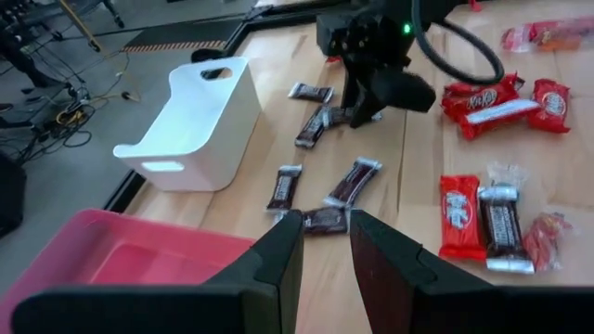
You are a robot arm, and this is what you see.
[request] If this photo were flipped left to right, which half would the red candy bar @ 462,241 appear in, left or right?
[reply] Left
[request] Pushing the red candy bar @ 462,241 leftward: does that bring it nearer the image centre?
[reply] Yes
